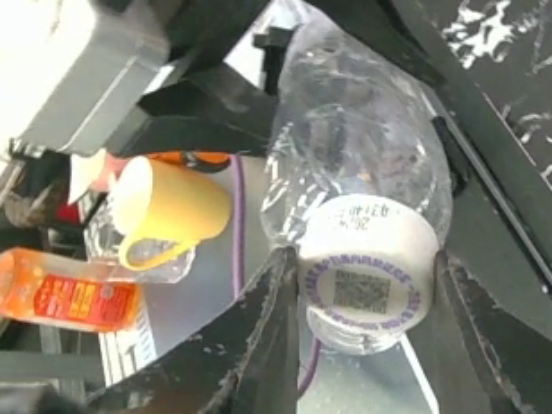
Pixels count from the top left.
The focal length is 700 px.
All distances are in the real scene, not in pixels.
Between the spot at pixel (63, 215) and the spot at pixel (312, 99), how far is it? Roughly 169.4 cm.
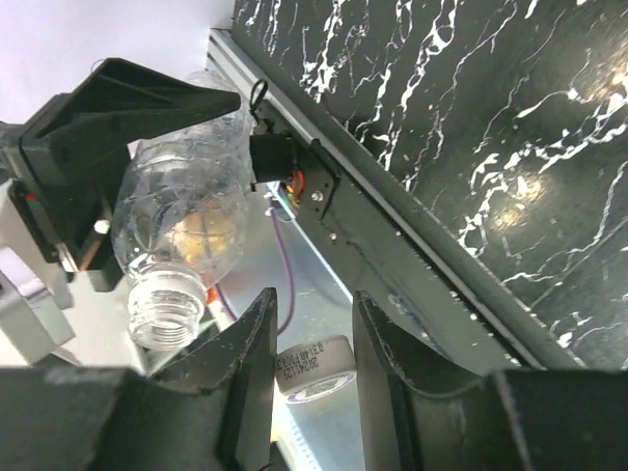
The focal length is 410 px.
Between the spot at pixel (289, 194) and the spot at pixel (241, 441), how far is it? Roughly 54.2 cm.
